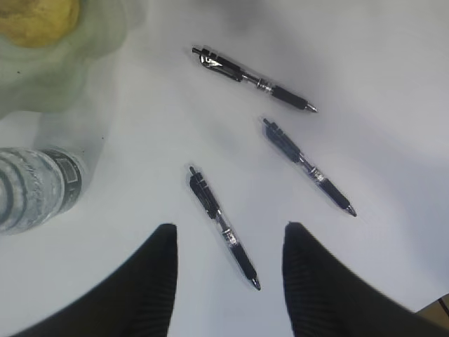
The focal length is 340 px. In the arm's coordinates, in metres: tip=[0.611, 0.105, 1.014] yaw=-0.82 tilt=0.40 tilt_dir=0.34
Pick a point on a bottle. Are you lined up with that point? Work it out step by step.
Bottle: pixel (43, 182)
Where the gripper would land: (190, 186)
Offset right in the picture ≈ -0.104 m
Offset up in the picture ≈ 0.013 m
Picture right, in the arm's axes = (cos(yaw), sin(yaw)) = (cos(-0.82), sin(-0.82)) = (0.682, -0.731)
Picture up, in the arm's axes = (-sin(yaw), cos(yaw)) = (0.731, 0.682)
Move = offset right × picture right + offset up × picture up = -0.104 × (0.682, -0.731) + 0.013 × (0.731, 0.682) = (-0.061, 0.085) m
New position = tip + move = (0.611, 0.105) + (-0.061, 0.085) = (0.550, 0.190) m
Distance to move = √((-0.061)² + 0.085²) = 0.105 m
Lined up (within 0.02 m)? 0.105 ≥ 0.02, so no
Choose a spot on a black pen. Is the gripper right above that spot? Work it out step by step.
Black pen: pixel (275, 133)
Where the gripper would land: (190, 186)
Offset right in the picture ≈ 0.090 m
Offset up in the picture ≈ 0.055 m
Picture right, in the arm's axes = (cos(yaw), sin(yaw)) = (cos(-0.82), sin(-0.82)) = (0.682, -0.731)
Picture up, in the arm's axes = (-sin(yaw), cos(yaw)) = (0.731, 0.682)
Move = offset right × picture right + offset up × picture up = 0.090 × (0.682, -0.731) + 0.055 × (0.731, 0.682) = (0.102, -0.028) m
New position = tip + move = (0.611, 0.105) + (0.102, -0.028) = (0.713, 0.077) m
Distance to move = √(0.102² + (-0.028)²) = 0.106 m
Lined up (within 0.02 m)? 0.106 ≥ 0.02, so no
